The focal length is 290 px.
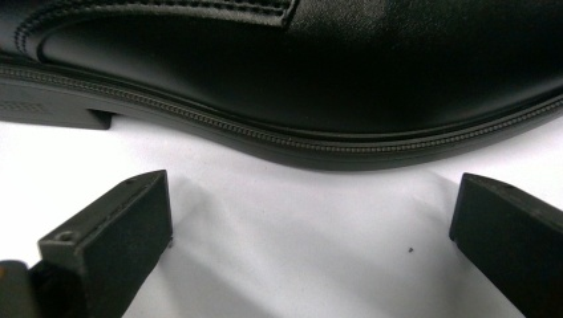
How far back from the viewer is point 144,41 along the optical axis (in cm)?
8.8

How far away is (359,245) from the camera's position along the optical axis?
11.8cm

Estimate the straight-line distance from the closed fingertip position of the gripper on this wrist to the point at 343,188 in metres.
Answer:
0.023

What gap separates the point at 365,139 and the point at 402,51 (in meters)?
0.033

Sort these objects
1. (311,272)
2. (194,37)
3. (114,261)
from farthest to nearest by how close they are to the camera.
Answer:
(311,272), (194,37), (114,261)

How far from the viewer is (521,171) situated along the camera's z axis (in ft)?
0.413

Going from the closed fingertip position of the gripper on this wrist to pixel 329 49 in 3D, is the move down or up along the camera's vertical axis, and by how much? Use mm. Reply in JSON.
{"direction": "up", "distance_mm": 42}

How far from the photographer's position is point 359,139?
0.108 metres

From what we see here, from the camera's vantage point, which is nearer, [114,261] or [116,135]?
[114,261]

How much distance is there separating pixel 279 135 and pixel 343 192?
40 mm

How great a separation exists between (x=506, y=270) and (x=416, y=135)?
5.2cm

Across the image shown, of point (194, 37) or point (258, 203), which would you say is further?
point (258, 203)

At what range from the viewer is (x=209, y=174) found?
0.423 feet

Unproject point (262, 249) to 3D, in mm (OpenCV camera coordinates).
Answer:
(-7, 37, 118)

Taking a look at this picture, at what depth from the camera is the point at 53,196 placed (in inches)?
5.02

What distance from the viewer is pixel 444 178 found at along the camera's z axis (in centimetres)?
12.6

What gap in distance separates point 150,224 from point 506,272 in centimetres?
9.6

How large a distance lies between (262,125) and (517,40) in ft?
0.279

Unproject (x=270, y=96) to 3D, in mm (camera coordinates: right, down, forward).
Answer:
(-3, -22, 99)

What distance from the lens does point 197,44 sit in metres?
0.087

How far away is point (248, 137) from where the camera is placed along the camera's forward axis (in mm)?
108

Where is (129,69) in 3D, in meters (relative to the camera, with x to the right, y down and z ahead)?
(-0.051, -0.031, 0.097)

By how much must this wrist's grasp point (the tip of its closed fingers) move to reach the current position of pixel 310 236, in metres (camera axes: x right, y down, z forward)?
(0.003, 0.024, 0.007)

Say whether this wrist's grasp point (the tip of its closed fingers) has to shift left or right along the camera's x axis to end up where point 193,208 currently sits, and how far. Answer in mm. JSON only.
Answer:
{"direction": "left", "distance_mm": 47}

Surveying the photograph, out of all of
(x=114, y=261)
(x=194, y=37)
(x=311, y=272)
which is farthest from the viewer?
(x=311, y=272)

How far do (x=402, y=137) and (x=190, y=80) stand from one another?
8.0 centimetres
